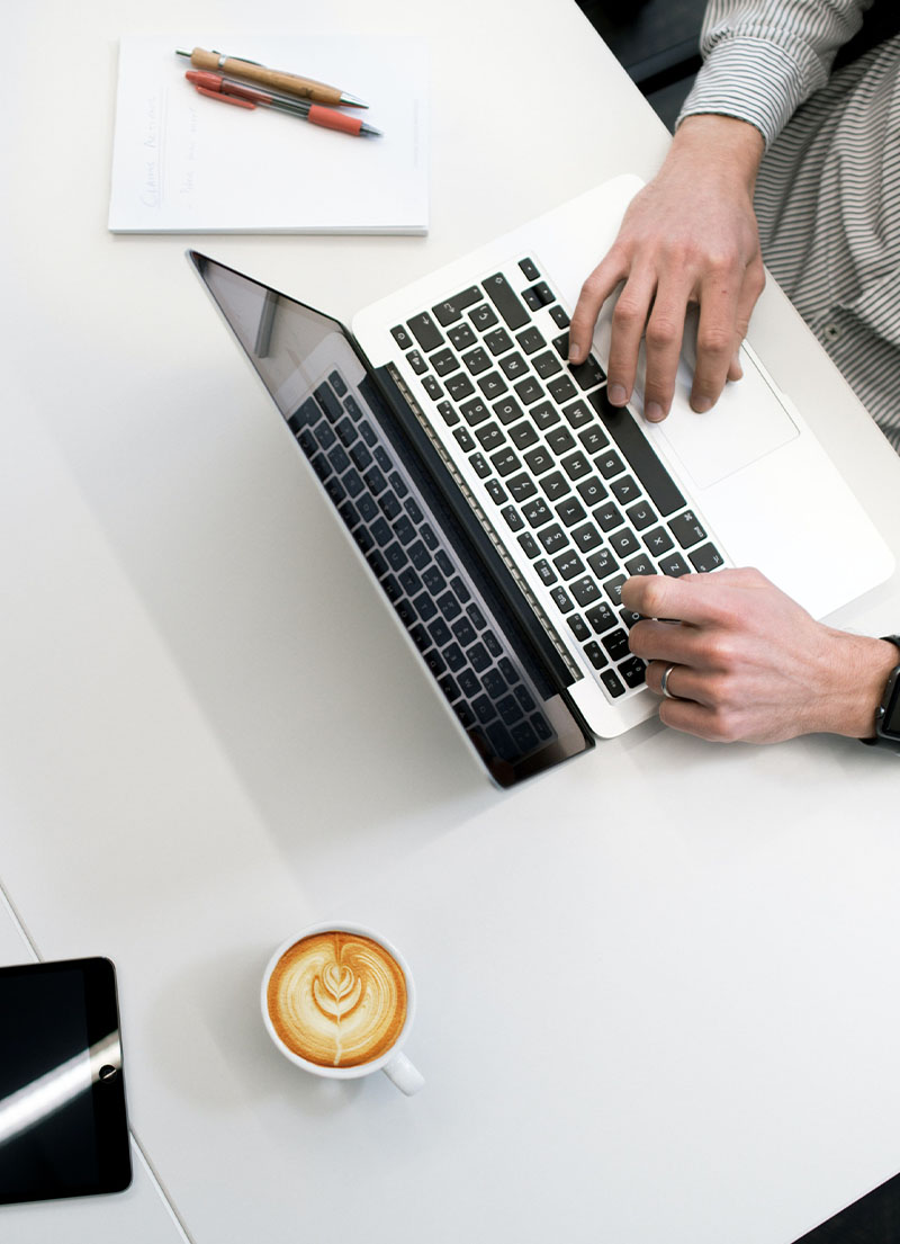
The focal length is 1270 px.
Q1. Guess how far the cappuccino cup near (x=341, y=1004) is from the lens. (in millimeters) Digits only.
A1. 771

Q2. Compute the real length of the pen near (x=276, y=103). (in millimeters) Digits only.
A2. 138

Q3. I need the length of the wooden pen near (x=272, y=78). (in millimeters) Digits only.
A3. 134

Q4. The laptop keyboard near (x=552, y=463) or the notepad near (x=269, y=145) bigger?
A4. laptop keyboard

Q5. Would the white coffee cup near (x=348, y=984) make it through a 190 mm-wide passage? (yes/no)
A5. yes

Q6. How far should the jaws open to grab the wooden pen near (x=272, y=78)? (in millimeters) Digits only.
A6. 12

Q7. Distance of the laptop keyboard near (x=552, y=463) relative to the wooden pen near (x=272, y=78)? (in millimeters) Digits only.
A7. 324

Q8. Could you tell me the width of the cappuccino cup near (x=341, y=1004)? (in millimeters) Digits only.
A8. 92

